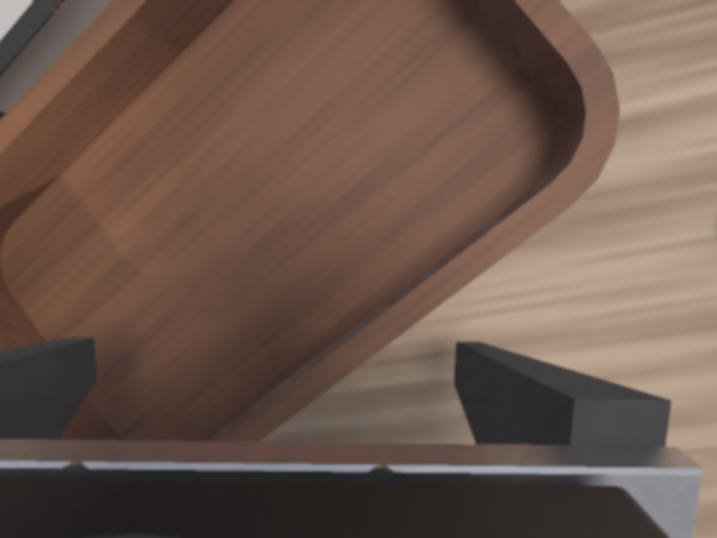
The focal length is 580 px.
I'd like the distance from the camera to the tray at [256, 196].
It's about 159 millimetres away.
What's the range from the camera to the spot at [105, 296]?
I'd estimate 169 millimetres.
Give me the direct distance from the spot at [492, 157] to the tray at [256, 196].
About 63 millimetres apart.
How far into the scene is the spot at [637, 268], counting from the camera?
Somewhere near 150 millimetres.
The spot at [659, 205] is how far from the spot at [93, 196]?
I get 153 millimetres.
